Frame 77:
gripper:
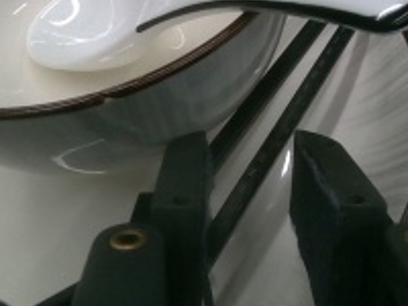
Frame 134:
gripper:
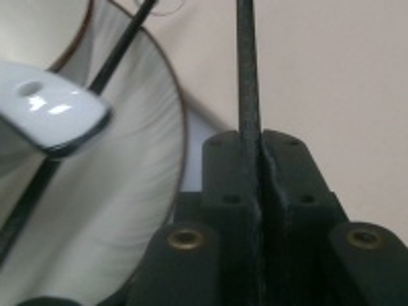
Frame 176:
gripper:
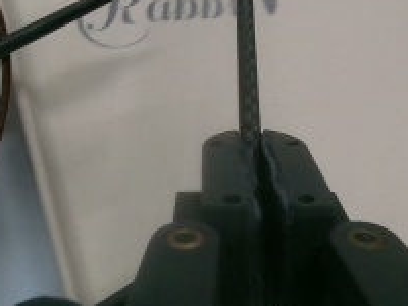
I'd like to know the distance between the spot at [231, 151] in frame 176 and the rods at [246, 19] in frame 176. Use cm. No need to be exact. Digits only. 6
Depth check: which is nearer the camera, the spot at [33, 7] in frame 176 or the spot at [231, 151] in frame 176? spot at [231, 151] in frame 176
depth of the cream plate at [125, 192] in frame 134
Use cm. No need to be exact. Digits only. 17
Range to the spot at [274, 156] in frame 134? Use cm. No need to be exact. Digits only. 10
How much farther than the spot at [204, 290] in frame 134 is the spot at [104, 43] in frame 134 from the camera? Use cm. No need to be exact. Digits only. 14
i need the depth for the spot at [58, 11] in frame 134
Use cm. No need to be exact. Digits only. 15
